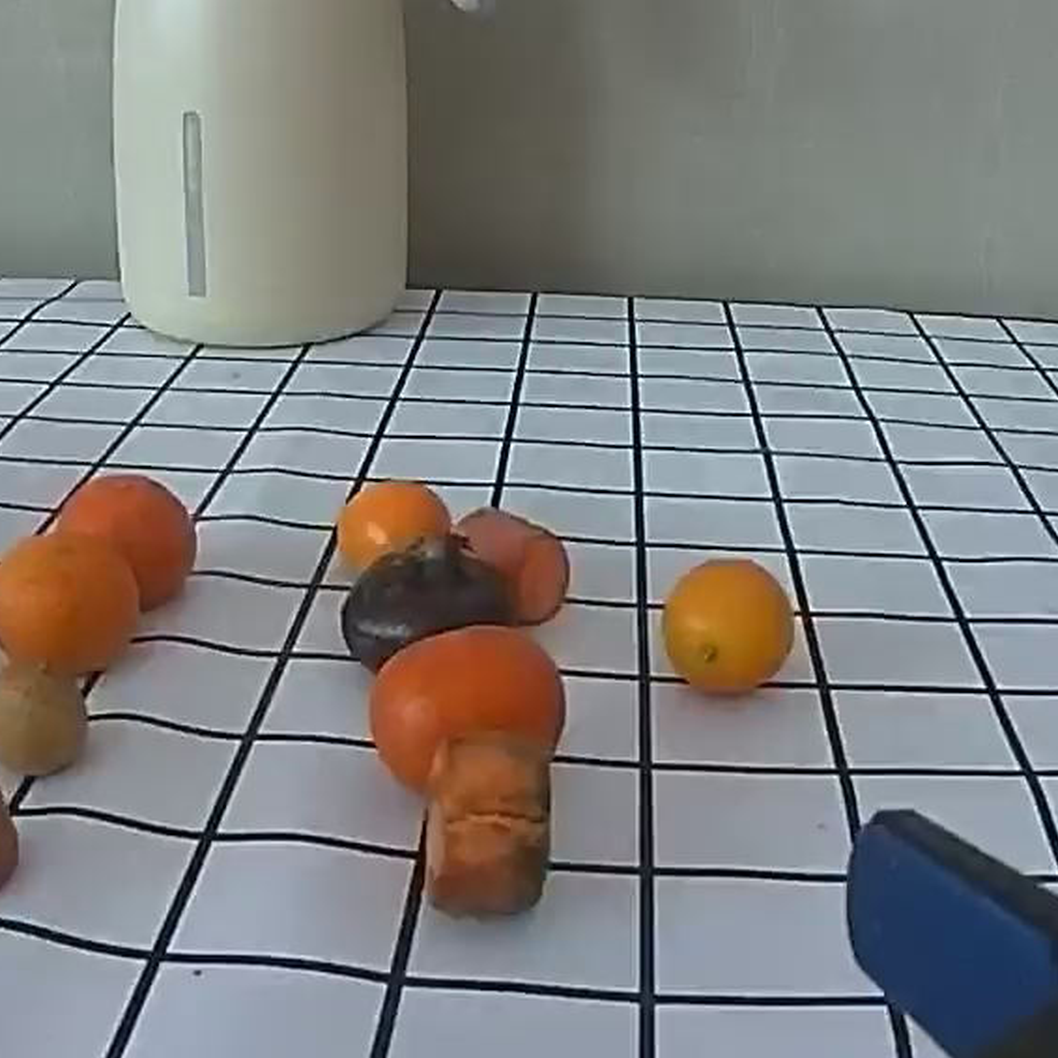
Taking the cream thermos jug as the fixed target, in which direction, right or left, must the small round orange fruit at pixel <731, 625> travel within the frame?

Left.

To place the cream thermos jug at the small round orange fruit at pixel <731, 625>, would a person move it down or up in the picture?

Down.

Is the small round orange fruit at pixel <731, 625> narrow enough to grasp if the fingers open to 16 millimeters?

No.

